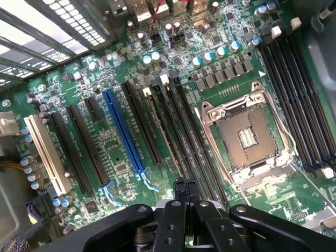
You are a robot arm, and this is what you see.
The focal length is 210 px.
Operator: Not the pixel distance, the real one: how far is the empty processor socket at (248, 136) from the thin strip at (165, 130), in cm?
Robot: 8.6 cm
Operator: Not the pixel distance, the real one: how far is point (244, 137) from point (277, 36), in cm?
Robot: 10.2 cm
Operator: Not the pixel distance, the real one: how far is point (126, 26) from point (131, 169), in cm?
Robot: 14.9 cm
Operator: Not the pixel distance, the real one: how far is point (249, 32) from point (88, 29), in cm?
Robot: 15.5 cm
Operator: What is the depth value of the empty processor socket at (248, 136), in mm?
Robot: 220 mm
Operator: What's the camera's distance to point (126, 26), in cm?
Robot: 21.7 cm
